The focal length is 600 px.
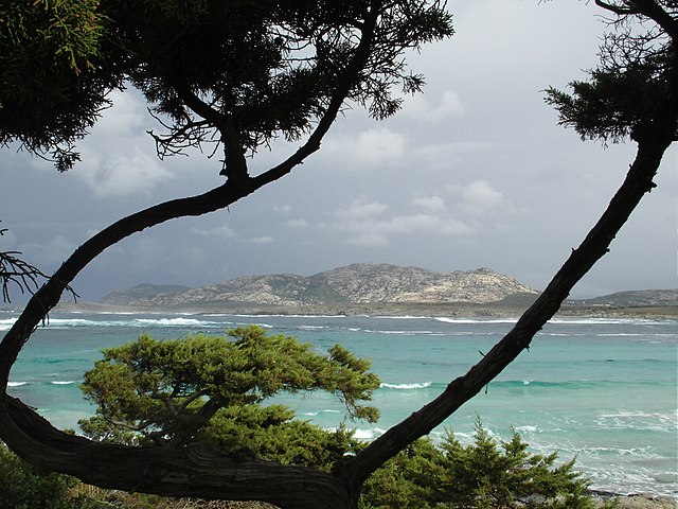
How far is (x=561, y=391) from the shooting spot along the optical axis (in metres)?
17.6

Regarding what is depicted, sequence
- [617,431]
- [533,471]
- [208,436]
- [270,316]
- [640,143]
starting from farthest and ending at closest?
1. [270,316]
2. [617,431]
3. [208,436]
4. [533,471]
5. [640,143]

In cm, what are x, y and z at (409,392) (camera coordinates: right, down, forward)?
(201, 395, 1723)

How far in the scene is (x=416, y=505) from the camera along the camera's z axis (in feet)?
14.8

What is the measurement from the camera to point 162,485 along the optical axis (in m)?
2.26

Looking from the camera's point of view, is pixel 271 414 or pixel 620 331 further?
pixel 620 331

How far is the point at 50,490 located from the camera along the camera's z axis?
4066 mm

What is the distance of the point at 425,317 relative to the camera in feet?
222

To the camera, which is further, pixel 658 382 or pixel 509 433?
pixel 658 382

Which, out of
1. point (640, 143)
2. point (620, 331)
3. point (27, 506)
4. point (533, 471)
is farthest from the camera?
point (620, 331)

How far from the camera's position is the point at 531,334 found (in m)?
2.17

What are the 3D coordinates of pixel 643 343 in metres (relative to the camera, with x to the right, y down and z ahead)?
(16.94, 4.92, 33.53)

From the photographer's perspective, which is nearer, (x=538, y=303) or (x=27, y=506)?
(x=538, y=303)

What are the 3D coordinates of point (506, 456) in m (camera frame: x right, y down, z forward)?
(1.24, 1.49, 4.45)

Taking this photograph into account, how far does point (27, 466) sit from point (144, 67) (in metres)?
3.34

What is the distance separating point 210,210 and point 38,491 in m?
2.75

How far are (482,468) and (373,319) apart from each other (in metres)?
59.3

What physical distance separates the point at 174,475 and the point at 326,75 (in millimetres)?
1738

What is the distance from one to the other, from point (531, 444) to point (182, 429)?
24.1 ft

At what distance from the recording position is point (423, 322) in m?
56.8

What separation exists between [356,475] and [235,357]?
3257 mm

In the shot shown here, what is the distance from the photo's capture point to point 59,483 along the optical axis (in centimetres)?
410

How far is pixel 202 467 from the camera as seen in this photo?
2.27m
